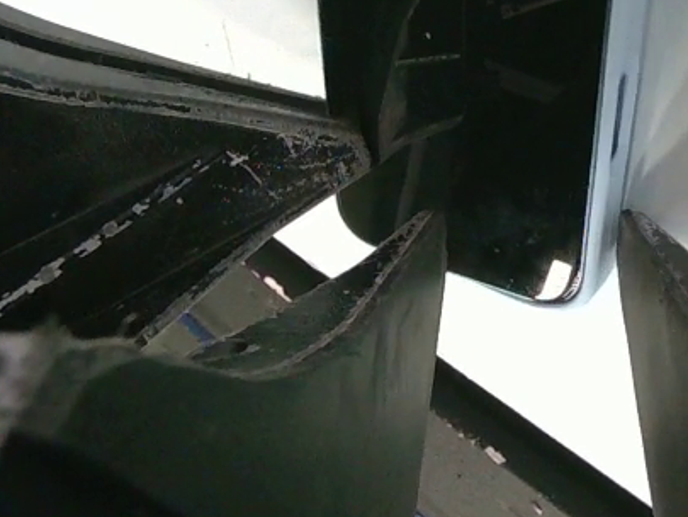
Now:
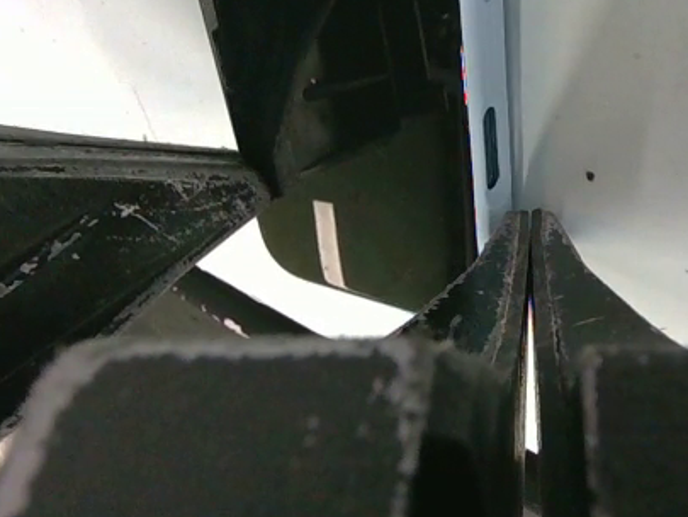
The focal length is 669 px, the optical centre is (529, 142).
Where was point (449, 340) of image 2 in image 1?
on the gripper
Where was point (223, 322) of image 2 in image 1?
[263, 280]
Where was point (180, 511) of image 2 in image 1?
on the gripper
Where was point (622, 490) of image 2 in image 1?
on the gripper
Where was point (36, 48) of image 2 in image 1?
out of view
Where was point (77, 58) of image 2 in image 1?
out of view
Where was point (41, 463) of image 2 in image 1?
on the gripper
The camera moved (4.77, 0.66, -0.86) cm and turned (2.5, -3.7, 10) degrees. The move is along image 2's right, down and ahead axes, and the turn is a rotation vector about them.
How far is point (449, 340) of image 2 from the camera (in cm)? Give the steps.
Match in image 1: it moves with the camera, so can't triangulate
Estimated depth ≈ 7.9 cm
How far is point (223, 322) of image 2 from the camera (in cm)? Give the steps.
Match in image 1: (263, 280)
Lens distortion: small
Corrected for the turn = (263, 280) rotated by (-2.5, 3.7, -10) degrees = (339, 347)
Parallax in x = 339 − 223 = 116 px
Pixels from centre = 339 − 529 = -190 px
Depth = (focal length × move right − pixels from centre × move ahead) / parallax = (669 × 4.77 − (-190) × (-0.86)) / 116 = (3191.13 − 163.4) / 116 = 3027.73 / 116 = 26.1 cm
